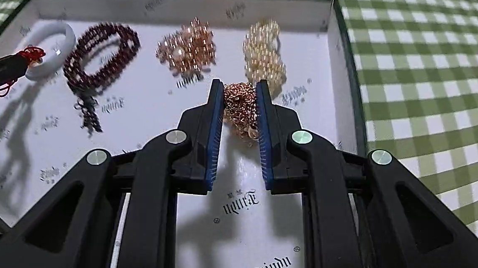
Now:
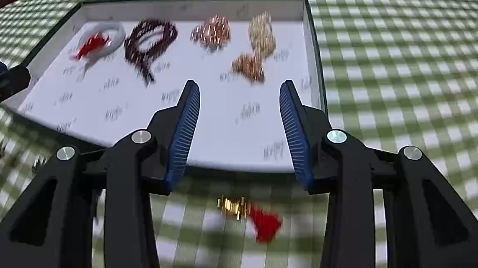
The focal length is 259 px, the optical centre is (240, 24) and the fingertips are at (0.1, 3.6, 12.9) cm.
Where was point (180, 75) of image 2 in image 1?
[136, 121]
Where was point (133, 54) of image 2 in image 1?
[78, 77]
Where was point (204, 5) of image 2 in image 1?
[181, 2]
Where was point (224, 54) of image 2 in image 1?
[203, 83]
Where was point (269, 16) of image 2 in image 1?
[276, 23]
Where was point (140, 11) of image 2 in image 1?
[98, 7]
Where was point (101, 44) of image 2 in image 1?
[37, 59]
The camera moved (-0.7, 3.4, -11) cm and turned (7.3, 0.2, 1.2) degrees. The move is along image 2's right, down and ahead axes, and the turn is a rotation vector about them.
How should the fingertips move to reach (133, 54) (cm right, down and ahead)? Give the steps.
In image 1: (78, 77)
Lens distortion: too large to triangulate
Estimated depth ≈ 27.5 cm
Right of the camera ≈ -12.1 cm
Down from the camera ≈ 3.4 cm
From the fingertips = (right, down, depth) − fingertips = (-12.1, 3.4, 27.5) − (0.1, 3.6, 12.9) = (-12.2, -0.2, 14.6) cm
Between the fingers? no
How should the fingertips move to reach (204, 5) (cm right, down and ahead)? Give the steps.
In image 1: (181, 2)
Lens distortion: small
Without the rotation = (181, 2) rotated by (-7.3, -0.2, -1.2) degrees = (180, 36)
Parallax in y = 36 − 5 = 31 px
Pixels from centre = 36 − 24 = 12 px
Depth = (focal length × move down − pixels from centre × move ahead) / parallax = (259 × 3.4 − 12 × (-11)) / 31 = (880.6 − (-132)) / 31 = 1012.6 / 31 = 32.7 cm
Right of the camera = (x − centre x) × depth / focal length = (204 − 240) × 32.7 / 259 = -4.5 cm
Down from the camera = (y − centre y) × depth / focal length = (5 − 24) × 32.7 / 259 = -2.4 cm
From the fingertips = (right, down, depth) − fingertips = (-4.5, -2.4, 32.7) − (0.1, 3.6, 12.9) = (-4.6, -6.0, 19.8) cm
Between the fingers? no
